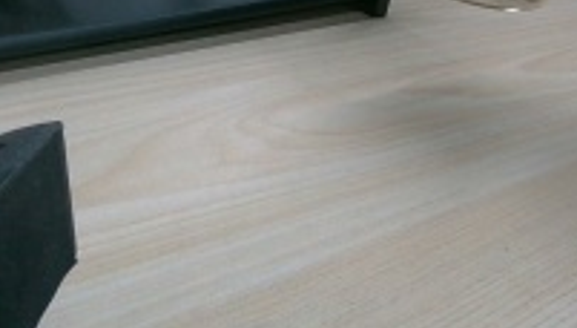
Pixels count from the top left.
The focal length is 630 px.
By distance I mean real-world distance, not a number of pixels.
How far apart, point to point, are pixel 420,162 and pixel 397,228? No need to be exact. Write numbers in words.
Four centimetres
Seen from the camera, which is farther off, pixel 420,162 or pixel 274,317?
Pixel 420,162
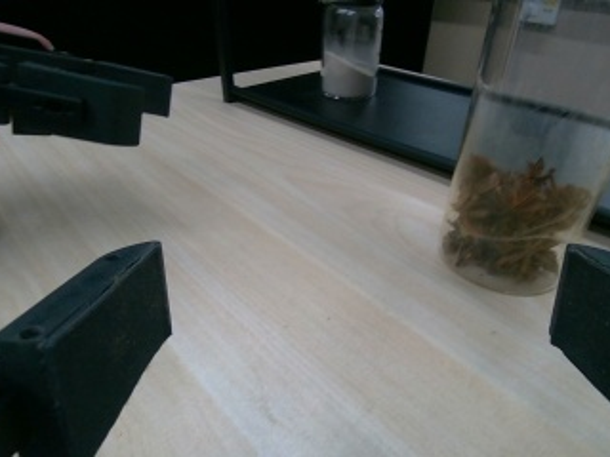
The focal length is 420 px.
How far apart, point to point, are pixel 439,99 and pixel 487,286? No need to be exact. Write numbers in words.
Thirty centimetres
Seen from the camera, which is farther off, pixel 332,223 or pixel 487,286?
Pixel 332,223
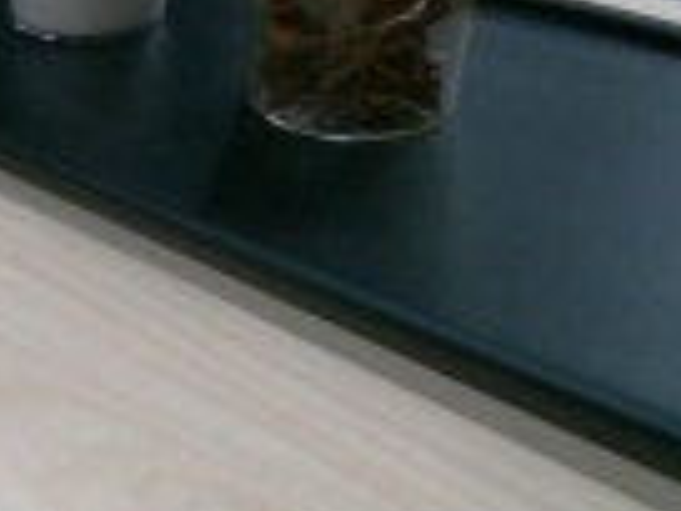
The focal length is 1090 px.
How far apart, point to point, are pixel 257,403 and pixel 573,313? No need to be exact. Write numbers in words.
Eight centimetres
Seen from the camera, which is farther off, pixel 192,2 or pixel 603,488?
Pixel 192,2
